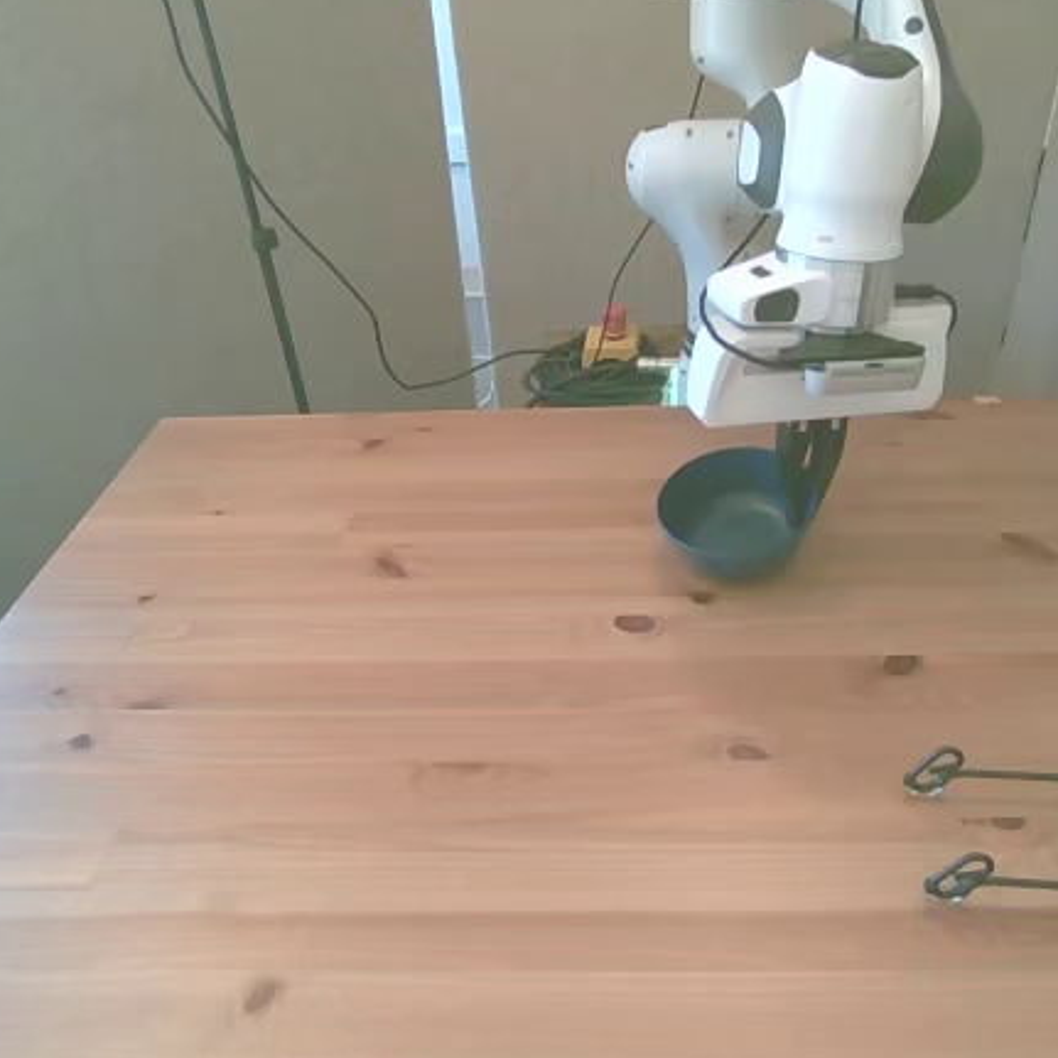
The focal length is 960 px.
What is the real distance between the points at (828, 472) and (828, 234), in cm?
19.5
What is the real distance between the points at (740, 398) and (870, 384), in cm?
10.3
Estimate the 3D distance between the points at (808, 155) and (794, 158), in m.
0.01
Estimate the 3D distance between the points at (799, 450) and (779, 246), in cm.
15.6
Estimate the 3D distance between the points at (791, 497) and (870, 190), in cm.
24.3
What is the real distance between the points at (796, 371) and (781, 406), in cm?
2.7
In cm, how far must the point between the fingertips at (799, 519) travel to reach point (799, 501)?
2.6
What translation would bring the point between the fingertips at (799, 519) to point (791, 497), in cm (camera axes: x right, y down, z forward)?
-1.0, -1.8, -2.1
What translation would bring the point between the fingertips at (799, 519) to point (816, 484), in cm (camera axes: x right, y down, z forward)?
0.8, -2.8, -2.4
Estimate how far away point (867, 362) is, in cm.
70.6
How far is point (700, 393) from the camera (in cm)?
68.5
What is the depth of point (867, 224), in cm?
62.9
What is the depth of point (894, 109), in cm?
59.7
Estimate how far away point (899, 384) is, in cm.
71.9
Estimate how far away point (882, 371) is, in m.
0.71
